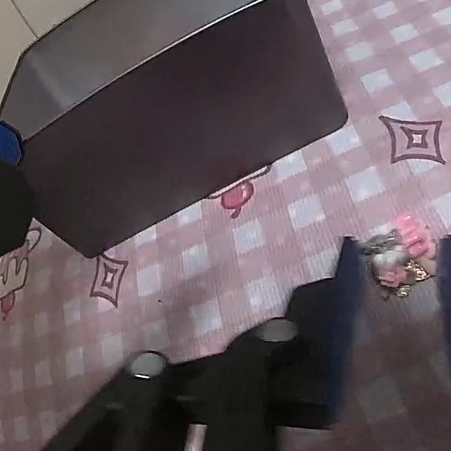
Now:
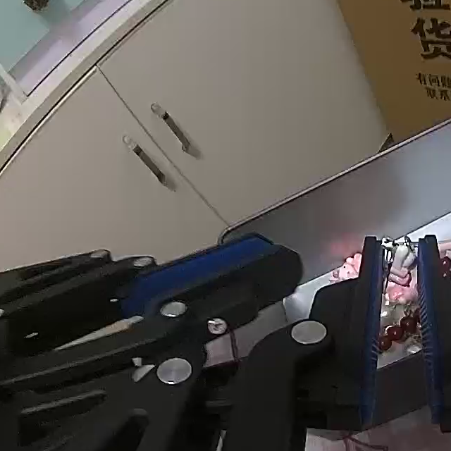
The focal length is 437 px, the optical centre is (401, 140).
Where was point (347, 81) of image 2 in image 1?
hidden
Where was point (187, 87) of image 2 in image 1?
hidden
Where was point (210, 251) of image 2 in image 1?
moved
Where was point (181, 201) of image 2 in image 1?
hidden
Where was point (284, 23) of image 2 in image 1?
out of view
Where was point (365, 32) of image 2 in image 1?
out of view
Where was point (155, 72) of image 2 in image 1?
out of view
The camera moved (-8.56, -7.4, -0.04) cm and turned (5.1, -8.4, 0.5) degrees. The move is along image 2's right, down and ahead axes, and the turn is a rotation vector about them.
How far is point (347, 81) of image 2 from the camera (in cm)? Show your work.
Match in image 1: hidden, so can't triangulate
Estimated depth ≈ 102.7 cm
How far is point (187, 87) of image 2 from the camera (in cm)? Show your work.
Match in image 1: hidden, so can't triangulate
Estimated depth ≈ 66.6 cm
